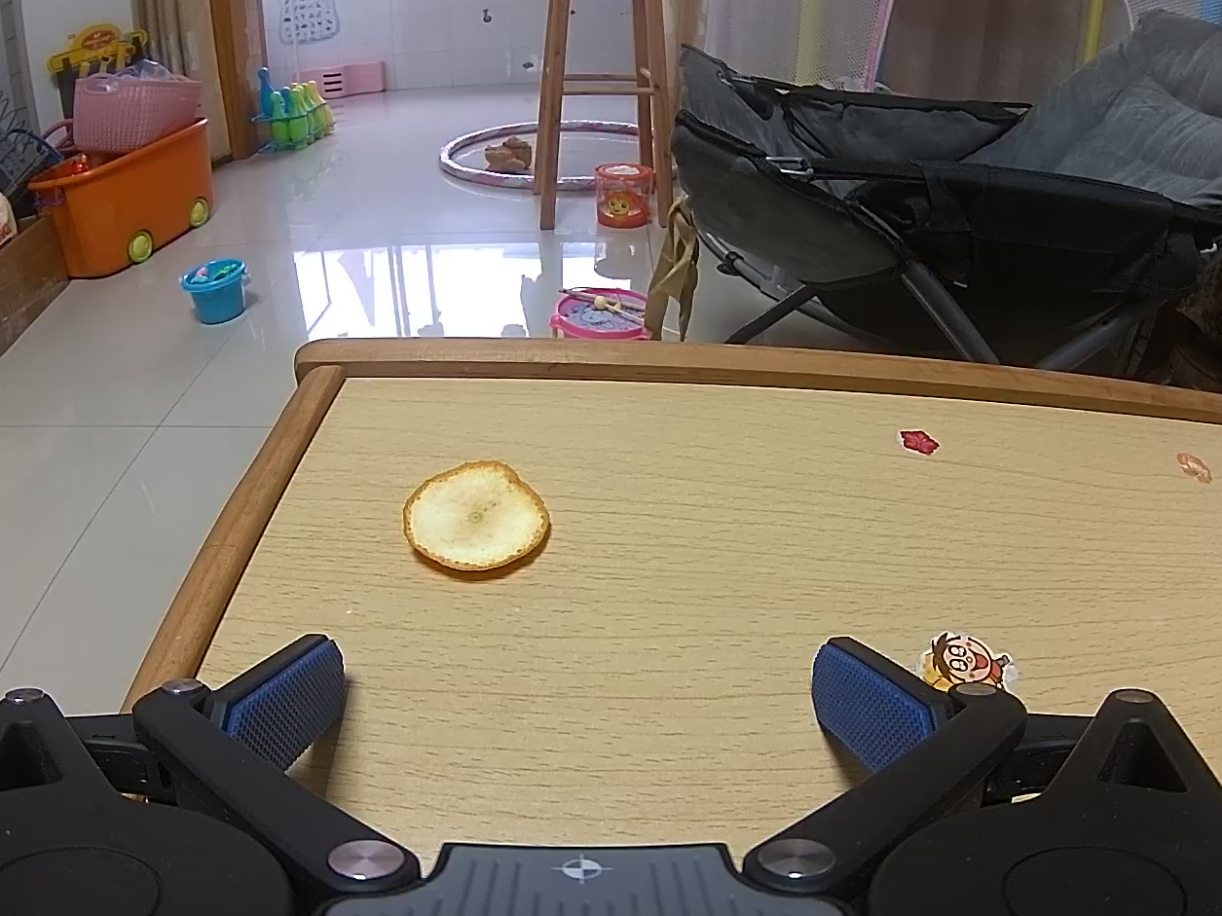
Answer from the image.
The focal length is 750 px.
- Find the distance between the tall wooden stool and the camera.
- 1463 millimetres.
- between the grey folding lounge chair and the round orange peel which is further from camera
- The grey folding lounge chair.
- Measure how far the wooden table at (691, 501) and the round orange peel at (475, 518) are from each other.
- 62 millimetres.
